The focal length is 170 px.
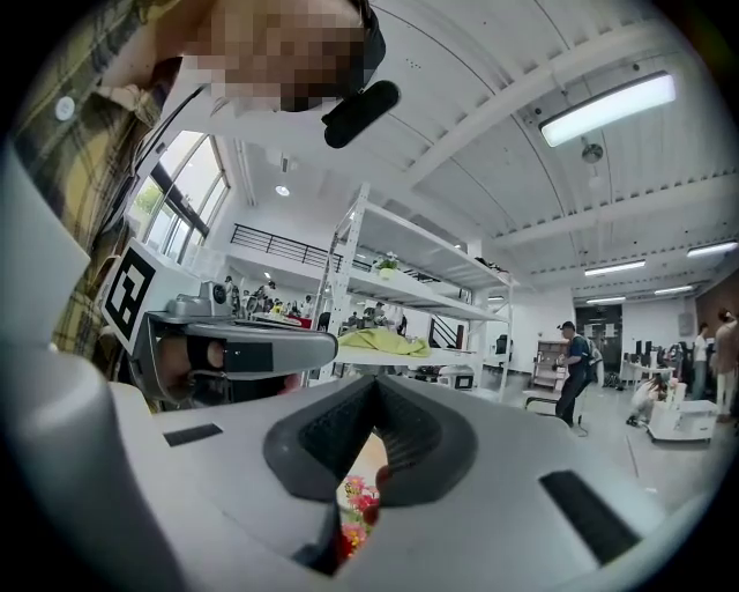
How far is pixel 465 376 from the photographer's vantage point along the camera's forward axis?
62.22 inches

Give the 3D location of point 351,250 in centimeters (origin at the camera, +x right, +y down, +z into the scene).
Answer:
(-10.5, -21.5, 88.4)

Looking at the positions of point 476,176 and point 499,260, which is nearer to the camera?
point 476,176

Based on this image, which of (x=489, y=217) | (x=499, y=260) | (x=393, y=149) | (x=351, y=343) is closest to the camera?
(x=351, y=343)

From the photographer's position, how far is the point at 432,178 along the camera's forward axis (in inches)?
59.25

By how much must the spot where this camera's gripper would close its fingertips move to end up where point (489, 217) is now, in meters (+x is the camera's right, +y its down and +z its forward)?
(1.330, -0.890, 1.568)

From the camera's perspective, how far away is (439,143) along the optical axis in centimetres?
114.3

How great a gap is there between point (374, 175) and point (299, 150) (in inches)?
31.54

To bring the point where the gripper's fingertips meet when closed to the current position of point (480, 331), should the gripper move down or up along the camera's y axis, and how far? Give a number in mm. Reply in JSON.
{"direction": "down", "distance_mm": 444}

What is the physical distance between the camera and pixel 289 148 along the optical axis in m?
1.344

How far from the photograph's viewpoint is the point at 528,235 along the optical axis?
1.606 metres

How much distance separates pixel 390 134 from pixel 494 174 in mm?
971

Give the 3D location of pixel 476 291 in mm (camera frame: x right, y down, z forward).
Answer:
(1393, 0, 2132)

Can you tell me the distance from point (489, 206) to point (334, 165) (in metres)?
1.645

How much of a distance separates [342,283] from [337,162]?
1.424m

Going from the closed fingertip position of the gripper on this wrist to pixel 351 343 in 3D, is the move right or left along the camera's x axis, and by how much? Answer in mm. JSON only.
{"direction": "left", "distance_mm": 123}

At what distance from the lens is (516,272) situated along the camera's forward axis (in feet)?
7.799

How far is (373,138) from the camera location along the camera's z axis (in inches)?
50.17

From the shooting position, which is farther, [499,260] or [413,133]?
[499,260]

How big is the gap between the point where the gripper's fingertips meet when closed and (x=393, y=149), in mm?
1852

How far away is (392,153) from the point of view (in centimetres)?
138.2

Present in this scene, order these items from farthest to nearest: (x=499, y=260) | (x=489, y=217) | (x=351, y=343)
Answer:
1. (x=499, y=260)
2. (x=489, y=217)
3. (x=351, y=343)

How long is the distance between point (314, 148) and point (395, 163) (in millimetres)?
820

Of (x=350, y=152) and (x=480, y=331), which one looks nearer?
(x=350, y=152)

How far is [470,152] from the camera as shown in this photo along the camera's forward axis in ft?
3.605

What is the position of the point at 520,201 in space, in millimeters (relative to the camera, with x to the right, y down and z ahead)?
(1456, -886, 1297)

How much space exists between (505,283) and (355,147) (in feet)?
6.836
